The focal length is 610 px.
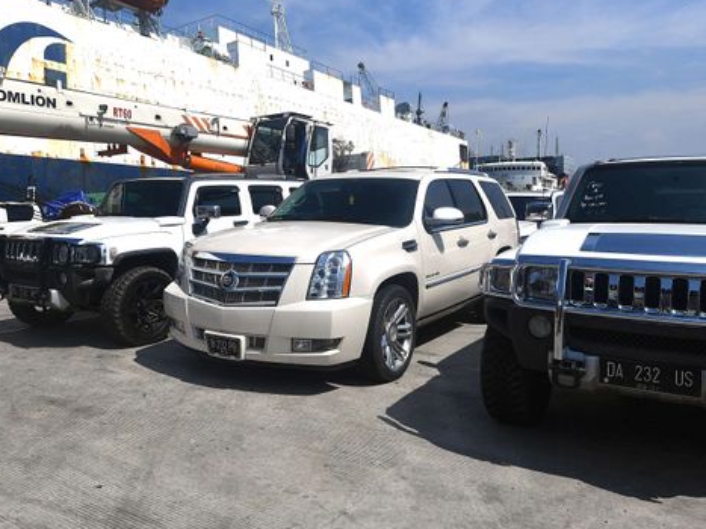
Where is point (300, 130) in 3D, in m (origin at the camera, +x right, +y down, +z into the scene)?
(-1.11, -2.78, 12.61)

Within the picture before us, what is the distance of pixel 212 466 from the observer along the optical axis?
3.43 meters

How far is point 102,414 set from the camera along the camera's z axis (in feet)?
13.9

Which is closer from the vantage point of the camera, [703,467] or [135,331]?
[703,467]

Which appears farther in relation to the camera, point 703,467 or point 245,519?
point 703,467

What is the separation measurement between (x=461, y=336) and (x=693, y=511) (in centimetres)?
382

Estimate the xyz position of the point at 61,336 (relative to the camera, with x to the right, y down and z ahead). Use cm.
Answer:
(-327, 80, 674)

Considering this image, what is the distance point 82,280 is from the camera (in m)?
5.87

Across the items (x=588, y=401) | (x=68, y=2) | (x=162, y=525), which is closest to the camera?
(x=162, y=525)

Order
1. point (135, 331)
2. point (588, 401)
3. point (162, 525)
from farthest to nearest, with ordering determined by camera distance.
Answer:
point (135, 331), point (588, 401), point (162, 525)

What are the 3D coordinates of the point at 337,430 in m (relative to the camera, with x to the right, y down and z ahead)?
(-0.10, 1.07, 3.98)

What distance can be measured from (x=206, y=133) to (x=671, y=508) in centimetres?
1092

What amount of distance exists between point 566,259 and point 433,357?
2658mm

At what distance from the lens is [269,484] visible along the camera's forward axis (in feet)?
10.6

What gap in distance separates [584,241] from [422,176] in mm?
2504

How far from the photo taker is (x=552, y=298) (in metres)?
3.40

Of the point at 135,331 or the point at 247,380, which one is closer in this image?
the point at 247,380

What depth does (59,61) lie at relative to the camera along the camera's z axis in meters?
22.6

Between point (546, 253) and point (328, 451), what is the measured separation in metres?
1.71

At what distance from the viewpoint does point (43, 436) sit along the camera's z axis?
386cm

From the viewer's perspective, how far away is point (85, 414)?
13.9ft

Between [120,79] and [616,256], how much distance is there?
25854 mm

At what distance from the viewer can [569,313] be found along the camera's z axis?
3.30m
